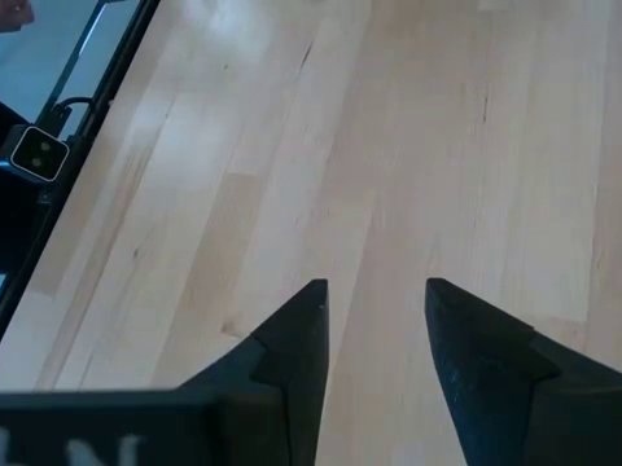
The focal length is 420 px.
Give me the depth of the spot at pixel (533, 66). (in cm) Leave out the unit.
29.6

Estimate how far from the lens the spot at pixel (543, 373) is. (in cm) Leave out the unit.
5.9

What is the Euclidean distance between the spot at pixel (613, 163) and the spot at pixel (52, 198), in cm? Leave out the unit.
49.3

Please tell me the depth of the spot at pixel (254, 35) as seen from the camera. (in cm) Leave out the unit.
42.7

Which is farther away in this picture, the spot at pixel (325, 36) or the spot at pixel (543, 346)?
spot at pixel (325, 36)

